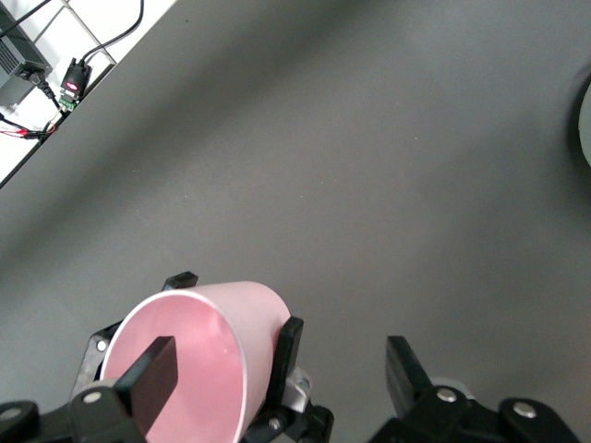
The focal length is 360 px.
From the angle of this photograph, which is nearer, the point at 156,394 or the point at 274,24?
the point at 156,394

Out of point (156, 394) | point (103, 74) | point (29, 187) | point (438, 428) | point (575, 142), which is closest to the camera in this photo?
point (438, 428)

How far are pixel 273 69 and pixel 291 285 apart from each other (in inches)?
14.58

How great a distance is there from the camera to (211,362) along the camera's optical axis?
21.3cm

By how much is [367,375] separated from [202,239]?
40.1 centimetres

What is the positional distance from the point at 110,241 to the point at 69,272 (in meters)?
0.12

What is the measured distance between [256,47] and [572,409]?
82.9 cm

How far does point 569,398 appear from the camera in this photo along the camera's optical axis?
62.9cm

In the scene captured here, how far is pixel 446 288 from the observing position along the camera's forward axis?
61.3 centimetres

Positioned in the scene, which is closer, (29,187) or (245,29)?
(245,29)

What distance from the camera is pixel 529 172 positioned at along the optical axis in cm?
54.9

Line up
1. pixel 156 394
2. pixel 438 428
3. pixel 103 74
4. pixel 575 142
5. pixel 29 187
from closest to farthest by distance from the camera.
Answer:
1. pixel 438 428
2. pixel 156 394
3. pixel 575 142
4. pixel 103 74
5. pixel 29 187

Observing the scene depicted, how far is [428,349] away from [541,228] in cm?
28.0

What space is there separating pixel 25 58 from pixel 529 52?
787 mm

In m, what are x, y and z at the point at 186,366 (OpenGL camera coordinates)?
(-0.064, -0.083, -0.204)

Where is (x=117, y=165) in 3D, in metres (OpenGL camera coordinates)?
(-0.328, 0.104, -0.644)

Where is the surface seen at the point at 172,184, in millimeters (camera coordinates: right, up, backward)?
(-226, 70, -639)

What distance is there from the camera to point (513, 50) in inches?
20.19

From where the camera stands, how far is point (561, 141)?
532mm

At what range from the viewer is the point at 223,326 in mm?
222

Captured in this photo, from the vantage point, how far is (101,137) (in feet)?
2.09

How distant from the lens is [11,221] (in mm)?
705

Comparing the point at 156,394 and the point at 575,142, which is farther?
the point at 575,142
